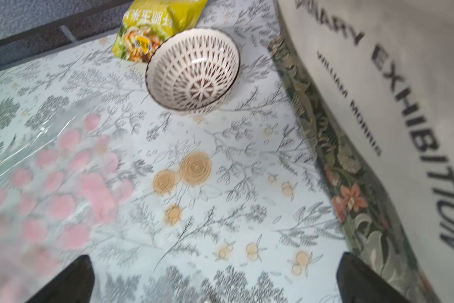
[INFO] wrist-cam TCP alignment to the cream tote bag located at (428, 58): 81 millimeters right, then 68 millimeters up.
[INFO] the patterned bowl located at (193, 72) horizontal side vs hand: Left.
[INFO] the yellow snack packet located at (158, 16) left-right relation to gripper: Left.
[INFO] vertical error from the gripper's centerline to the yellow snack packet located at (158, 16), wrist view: 63 millimeters up.
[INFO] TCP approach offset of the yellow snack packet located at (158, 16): 316 millimeters.
